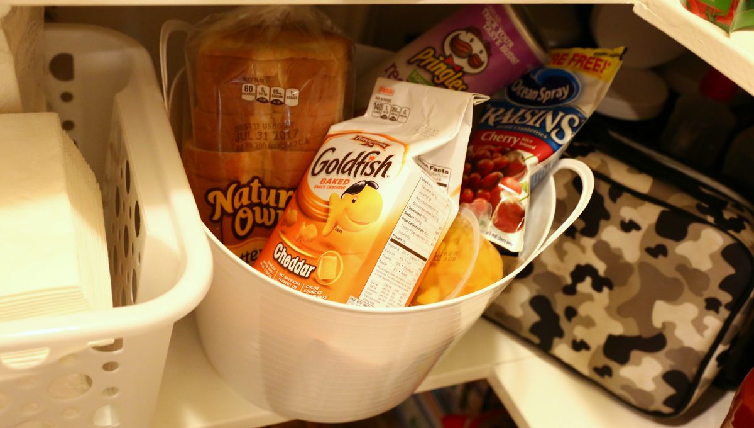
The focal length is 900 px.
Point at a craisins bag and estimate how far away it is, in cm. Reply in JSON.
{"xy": [530, 136], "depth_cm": 87.8}
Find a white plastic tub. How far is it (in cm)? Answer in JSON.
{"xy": [344, 337], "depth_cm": 71.6}
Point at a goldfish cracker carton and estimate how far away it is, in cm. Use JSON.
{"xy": [376, 197], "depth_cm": 74.5}
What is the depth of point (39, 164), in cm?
68.2
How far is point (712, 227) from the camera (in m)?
0.82
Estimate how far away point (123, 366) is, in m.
0.65
